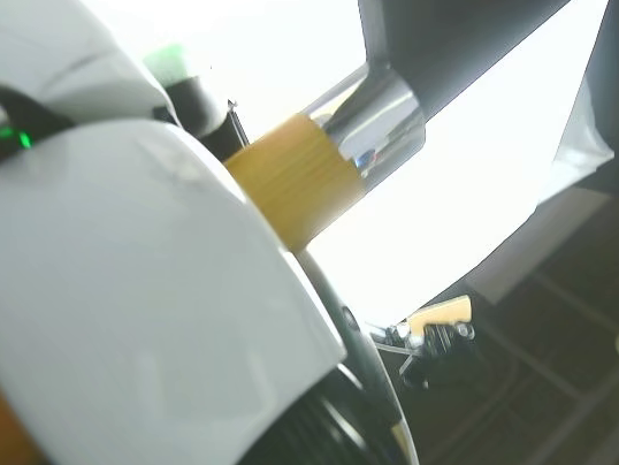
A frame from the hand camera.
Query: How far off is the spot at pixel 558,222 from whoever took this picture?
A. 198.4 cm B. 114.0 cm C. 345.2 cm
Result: A
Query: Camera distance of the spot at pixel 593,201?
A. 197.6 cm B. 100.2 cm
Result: A
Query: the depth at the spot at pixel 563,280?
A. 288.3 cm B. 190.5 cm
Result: B
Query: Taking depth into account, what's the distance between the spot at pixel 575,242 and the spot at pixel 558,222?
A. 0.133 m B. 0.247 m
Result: A
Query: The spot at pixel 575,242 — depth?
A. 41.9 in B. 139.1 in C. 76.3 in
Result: C
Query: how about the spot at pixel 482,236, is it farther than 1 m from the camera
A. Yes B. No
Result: B
